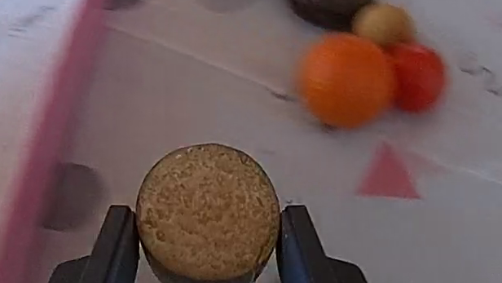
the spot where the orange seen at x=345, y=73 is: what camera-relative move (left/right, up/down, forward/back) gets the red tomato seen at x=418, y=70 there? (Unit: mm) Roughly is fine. Left 35 millimeters / down 2 millimeters / back 9 millimeters.
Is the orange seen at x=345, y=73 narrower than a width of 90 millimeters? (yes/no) Yes.
